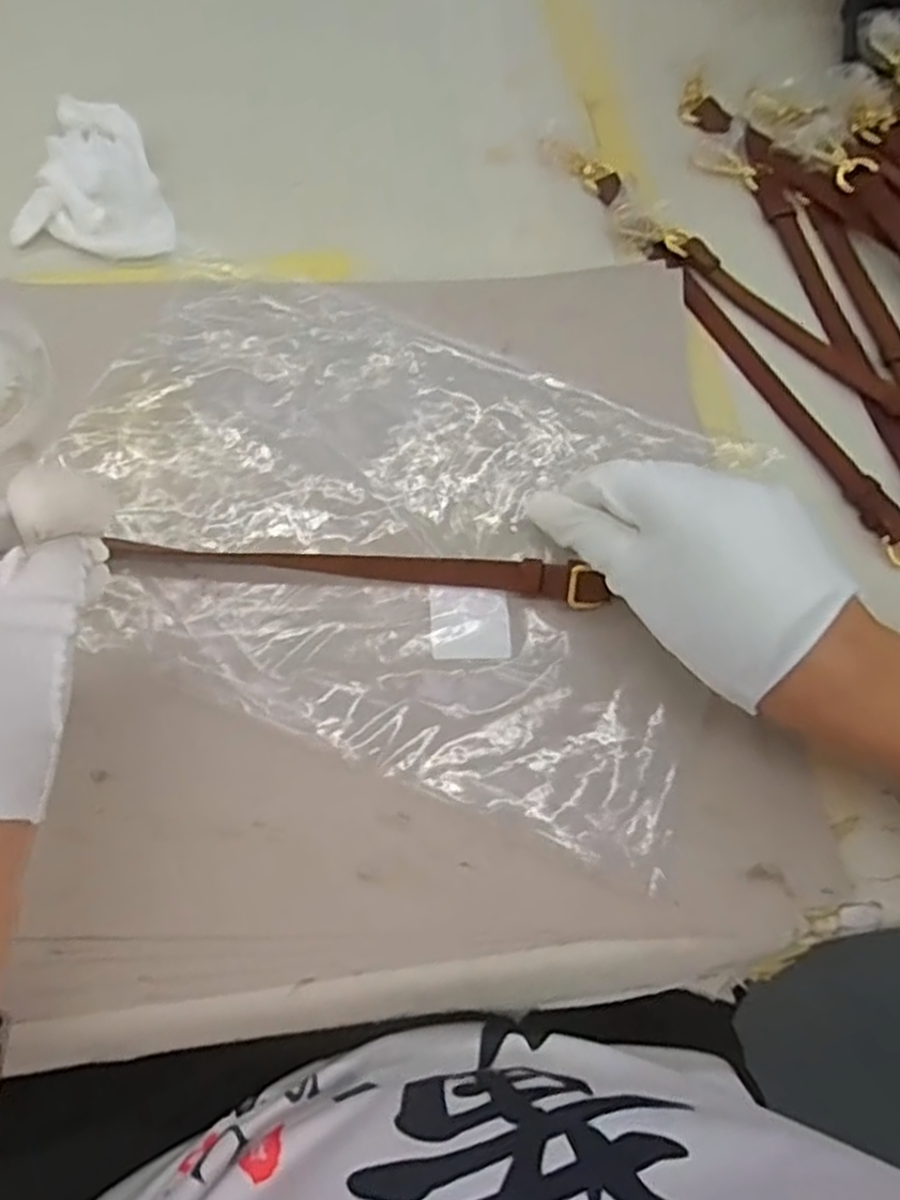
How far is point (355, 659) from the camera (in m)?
0.42
